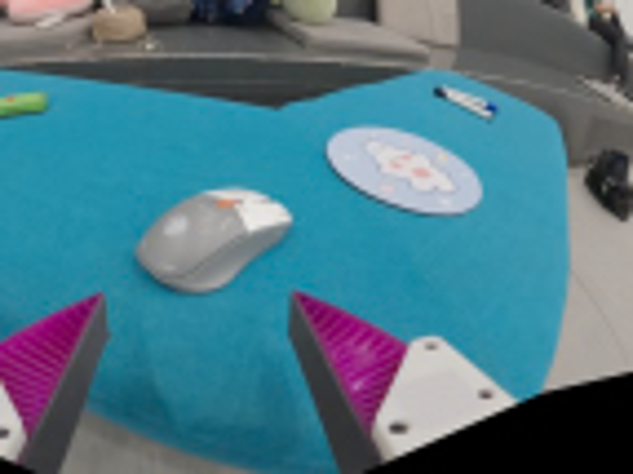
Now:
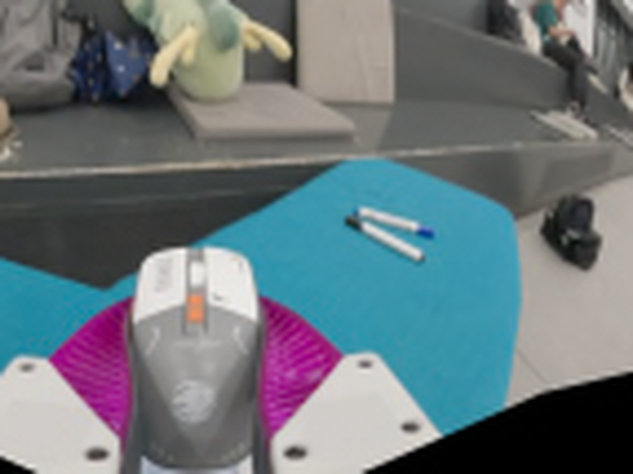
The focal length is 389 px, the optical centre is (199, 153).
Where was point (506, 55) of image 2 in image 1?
[556, 21]
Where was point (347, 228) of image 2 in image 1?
[435, 96]
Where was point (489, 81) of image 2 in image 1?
[540, 42]
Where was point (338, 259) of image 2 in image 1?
[433, 109]
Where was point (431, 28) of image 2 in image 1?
out of view
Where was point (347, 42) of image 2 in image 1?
out of view
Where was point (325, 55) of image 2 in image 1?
out of view
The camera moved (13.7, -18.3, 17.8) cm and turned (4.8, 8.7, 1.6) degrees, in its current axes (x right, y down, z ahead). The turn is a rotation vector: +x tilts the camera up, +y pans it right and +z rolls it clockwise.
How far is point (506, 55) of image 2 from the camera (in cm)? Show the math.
Match in image 1: (556, 21)
Lens distortion: too large to triangulate
Depth ≈ 178.8 cm
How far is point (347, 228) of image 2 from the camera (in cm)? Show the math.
Match in image 1: (435, 96)
Lens distortion: too large to triangulate
Depth ≈ 56.9 cm
